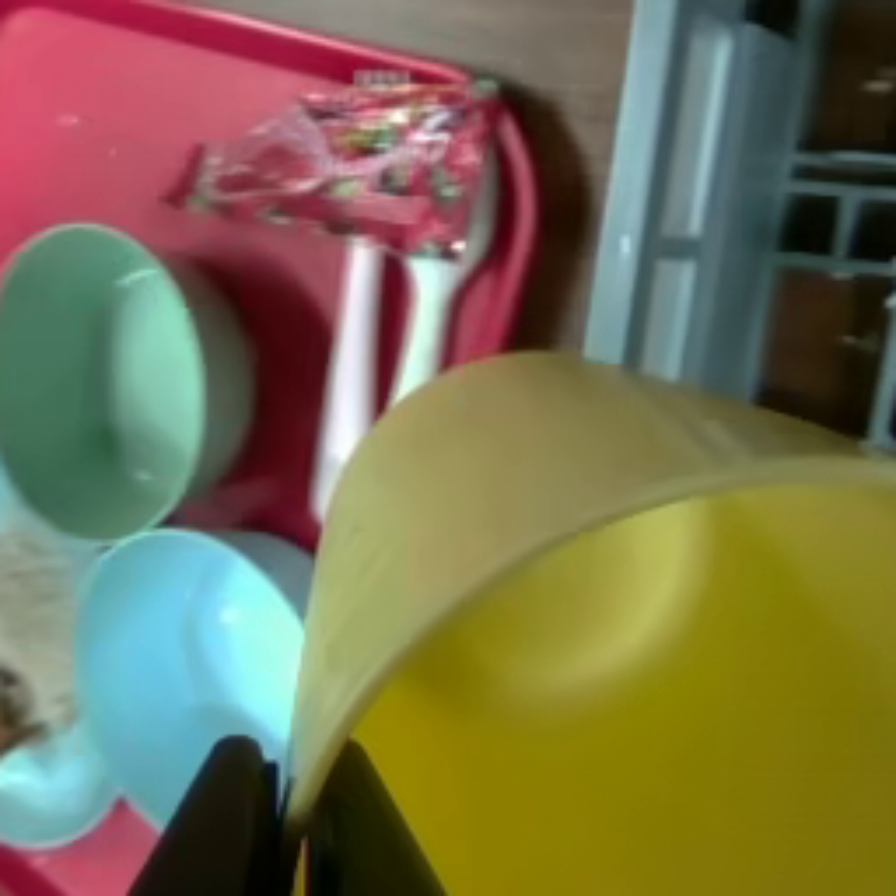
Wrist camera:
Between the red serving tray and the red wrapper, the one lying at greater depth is the red serving tray.
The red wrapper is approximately 4.7 cm in width.
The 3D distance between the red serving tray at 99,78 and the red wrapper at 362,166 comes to 14.2 cm.
